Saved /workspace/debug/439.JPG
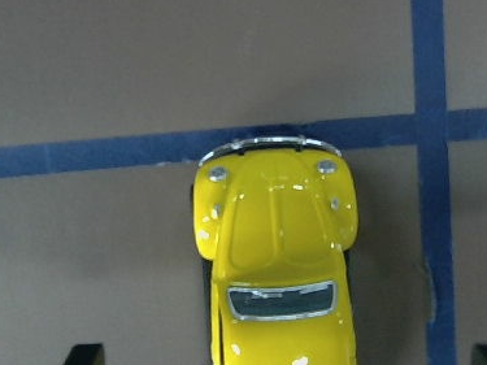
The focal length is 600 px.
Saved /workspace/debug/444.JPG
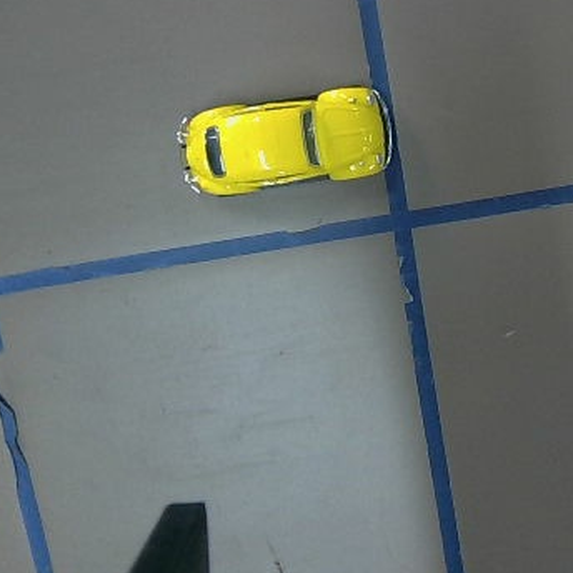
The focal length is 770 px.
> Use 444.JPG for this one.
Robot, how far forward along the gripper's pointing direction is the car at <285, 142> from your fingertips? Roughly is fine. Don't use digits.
Two hundred forty millimetres.
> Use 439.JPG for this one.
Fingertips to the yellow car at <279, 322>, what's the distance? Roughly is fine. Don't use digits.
Nine millimetres.
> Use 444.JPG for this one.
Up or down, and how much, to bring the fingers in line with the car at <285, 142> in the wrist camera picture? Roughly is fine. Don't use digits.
Up by eighty-two millimetres.
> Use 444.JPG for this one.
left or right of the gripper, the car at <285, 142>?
Left.
